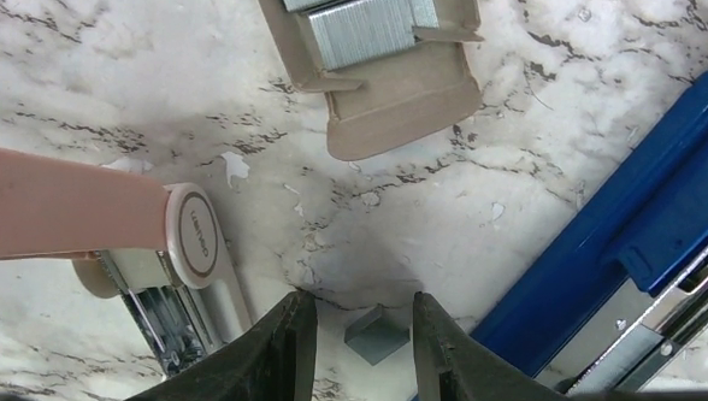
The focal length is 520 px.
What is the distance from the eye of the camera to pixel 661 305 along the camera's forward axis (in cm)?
11.0

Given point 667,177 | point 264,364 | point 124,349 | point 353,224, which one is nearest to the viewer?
point 264,364

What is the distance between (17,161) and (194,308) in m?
0.067

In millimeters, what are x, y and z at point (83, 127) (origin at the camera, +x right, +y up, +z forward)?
(-67, 18, 134)

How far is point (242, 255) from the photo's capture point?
0.146m

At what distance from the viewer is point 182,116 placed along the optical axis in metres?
0.131

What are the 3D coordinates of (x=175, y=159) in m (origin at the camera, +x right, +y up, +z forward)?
(-0.045, 0.010, 0.136)

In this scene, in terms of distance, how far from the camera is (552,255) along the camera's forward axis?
0.135 metres

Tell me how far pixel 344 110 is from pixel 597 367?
0.087 m

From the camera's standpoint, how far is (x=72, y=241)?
8.7cm

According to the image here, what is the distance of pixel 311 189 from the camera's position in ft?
0.448

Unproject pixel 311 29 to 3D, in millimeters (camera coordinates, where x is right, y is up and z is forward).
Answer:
(-9, 36, 113)

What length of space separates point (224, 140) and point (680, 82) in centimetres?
10.9

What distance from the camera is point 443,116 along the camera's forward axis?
0.105 m

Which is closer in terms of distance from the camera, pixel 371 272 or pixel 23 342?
pixel 371 272

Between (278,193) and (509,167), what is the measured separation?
5.9cm

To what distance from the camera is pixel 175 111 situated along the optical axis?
0.130 m

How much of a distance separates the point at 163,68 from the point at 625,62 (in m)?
0.106

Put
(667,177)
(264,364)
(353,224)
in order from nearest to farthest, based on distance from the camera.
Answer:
(264,364) < (667,177) < (353,224)

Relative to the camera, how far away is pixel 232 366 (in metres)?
0.090

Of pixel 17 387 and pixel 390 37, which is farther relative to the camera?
pixel 17 387

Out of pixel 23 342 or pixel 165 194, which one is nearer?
pixel 165 194

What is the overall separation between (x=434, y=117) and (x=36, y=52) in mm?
94
